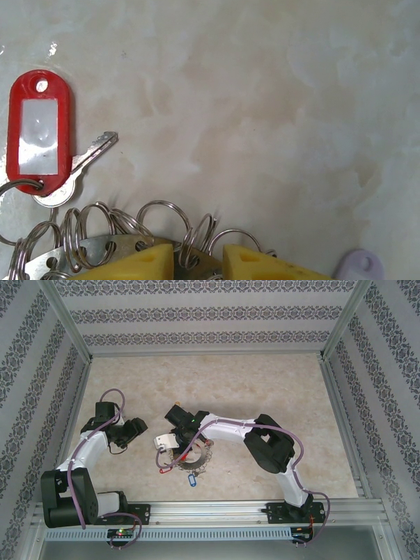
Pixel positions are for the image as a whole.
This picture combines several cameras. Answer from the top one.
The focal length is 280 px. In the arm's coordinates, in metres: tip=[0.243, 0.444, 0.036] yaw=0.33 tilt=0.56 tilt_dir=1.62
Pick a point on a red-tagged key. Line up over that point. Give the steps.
Red-tagged key: at (40, 133)
Where the gripper would land: (189, 242)
Gap right in the picture ~ -0.060 m
Gap up in the picture ~ 0.044 m
Picture right, in the arm's axes = (cos(yaw), sin(yaw)) = (cos(0.33), sin(0.33)) = (0.946, 0.324)
Picture up, in the arm's axes = (-sin(yaw), cos(yaw)) = (-0.324, 0.946)
Move = gap right * picture right + gap up * picture up = -0.060 * (0.946, 0.324) + 0.044 * (-0.324, 0.946) = (-0.071, 0.022) m
Target = tip + move = (0.243, 0.444) + (-0.071, 0.022) = (0.172, 0.466) m
Distance to move = sqrt((-0.071)**2 + 0.022**2) = 0.074 m
Already lined up (within 0.02 m)? 0.074 >= 0.02, so no
